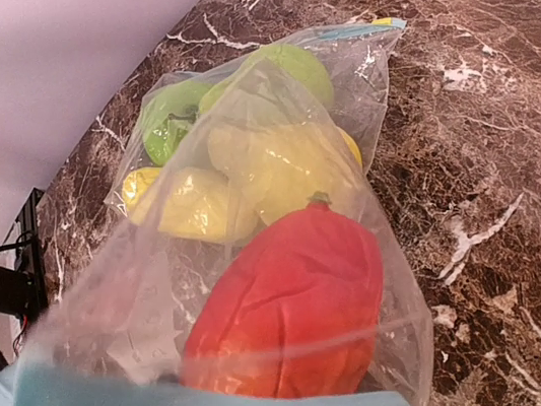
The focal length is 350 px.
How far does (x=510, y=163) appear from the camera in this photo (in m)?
0.173

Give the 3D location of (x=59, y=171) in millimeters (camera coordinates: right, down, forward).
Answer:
(-335, -53, 482)

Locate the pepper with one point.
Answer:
[293,308]

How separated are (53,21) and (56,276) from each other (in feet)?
1.165

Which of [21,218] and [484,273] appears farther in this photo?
[21,218]

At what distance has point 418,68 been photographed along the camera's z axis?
0.746 ft

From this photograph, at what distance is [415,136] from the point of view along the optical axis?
212mm

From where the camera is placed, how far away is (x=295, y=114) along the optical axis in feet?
0.492

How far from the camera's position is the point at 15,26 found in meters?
0.354

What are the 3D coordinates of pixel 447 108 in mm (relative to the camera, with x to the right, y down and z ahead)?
(118, -64, 206)

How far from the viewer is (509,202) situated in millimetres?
167

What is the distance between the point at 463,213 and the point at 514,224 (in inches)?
1.24

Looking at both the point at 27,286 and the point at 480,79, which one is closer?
the point at 480,79

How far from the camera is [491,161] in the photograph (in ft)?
0.588

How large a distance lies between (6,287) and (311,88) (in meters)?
0.430

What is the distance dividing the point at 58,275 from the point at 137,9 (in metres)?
0.389

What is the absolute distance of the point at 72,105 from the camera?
475mm

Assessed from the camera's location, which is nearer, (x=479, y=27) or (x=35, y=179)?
(x=479, y=27)
